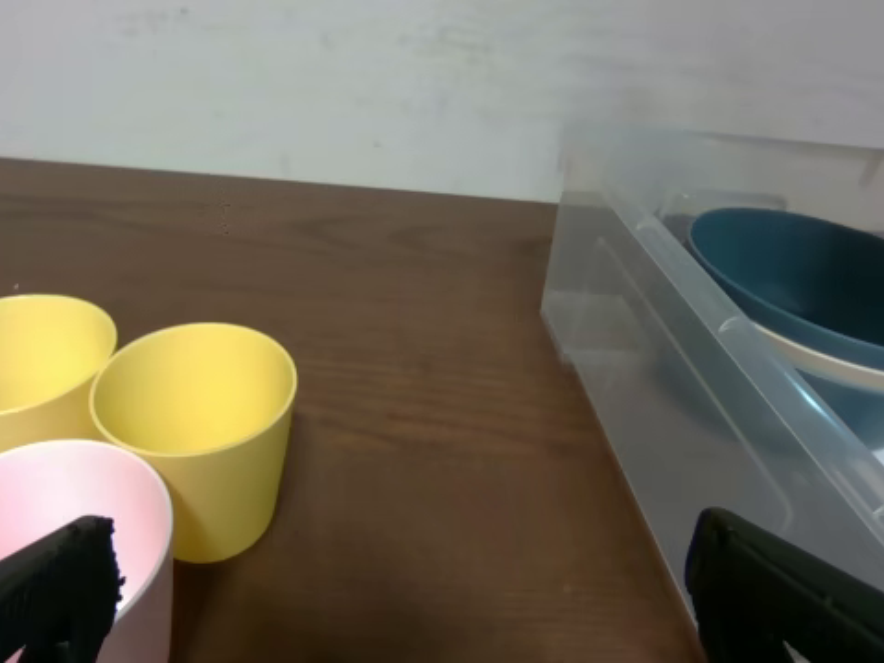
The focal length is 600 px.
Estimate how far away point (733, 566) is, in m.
0.076
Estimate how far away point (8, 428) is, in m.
0.213
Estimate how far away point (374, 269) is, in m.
0.480
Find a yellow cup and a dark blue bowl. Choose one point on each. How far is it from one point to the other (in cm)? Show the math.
Yellow cup: at (196, 387), depth ≈ 27.4 cm
Dark blue bowl: at (838, 288), depth ≈ 40.2 cm
Gap across the image ≈ 39.7 cm
Depth gap = 40.2 − 27.4 = 12.8 cm
Straight-line distance = √(gap across the image² + depth gap²) = √(39.7² + 12.8²) = 41.7 cm
